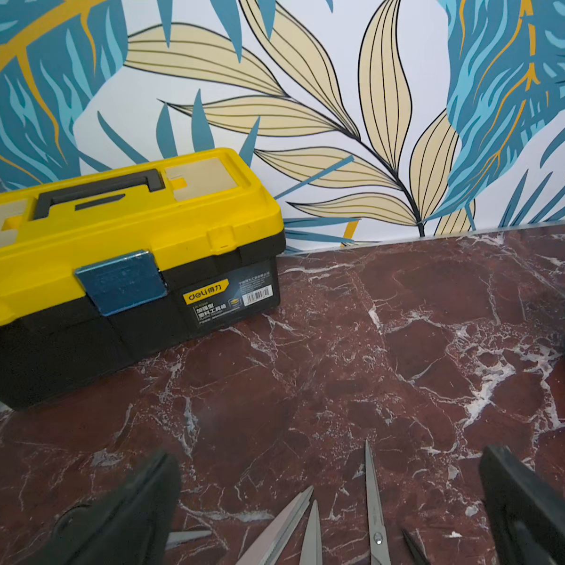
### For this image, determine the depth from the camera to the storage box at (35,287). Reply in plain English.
Roughly 28 centimetres.

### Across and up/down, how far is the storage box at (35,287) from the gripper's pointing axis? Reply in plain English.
You'd move 26 centimetres left and 4 centimetres down.

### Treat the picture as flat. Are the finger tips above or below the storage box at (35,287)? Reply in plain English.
In the picture, the finger tips are below the storage box at (35,287).

